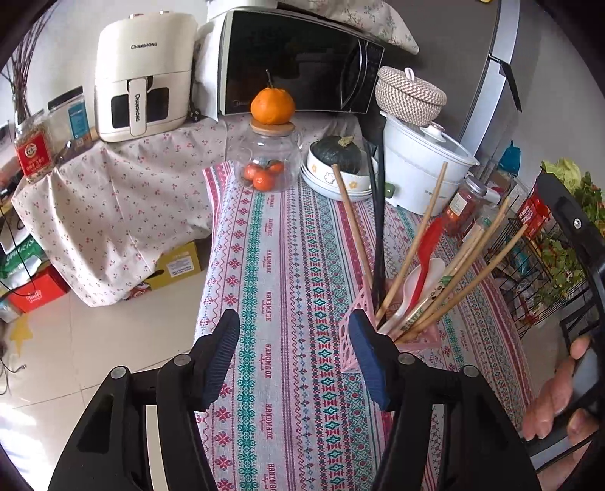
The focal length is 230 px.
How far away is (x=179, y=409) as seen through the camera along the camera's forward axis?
0.051m

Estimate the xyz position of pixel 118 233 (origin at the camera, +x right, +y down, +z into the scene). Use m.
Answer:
(-0.434, -0.053, 0.446)

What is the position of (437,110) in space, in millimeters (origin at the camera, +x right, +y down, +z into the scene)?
(325, -330, 381)

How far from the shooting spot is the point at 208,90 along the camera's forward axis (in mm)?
394

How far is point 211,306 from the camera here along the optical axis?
10.97 inches

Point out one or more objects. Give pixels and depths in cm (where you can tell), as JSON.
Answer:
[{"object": "wire rack", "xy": [548, 264]}, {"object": "pink perforated holder", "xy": [349, 346]}, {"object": "patterned tablecloth", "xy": [280, 264], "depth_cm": 34.0}, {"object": "white pot", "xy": [419, 170], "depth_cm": 40.5}, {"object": "microwave", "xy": [298, 64], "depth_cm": 40.4}, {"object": "white spoon", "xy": [432, 272], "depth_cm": 20.1}]

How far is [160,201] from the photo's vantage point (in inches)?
19.90

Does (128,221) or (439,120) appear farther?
(439,120)

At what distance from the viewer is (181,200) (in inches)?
21.54

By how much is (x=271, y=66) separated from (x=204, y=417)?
0.613 m

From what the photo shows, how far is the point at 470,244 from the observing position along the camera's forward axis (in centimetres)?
17.4

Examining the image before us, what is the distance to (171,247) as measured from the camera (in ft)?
1.719

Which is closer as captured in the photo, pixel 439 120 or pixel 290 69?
pixel 290 69

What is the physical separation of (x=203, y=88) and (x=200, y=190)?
0.268 m

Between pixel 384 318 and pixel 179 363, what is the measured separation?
21.3 cm

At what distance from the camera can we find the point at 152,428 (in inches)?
14.59

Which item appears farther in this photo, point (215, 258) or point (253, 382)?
point (215, 258)

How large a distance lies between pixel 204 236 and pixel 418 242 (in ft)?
1.852
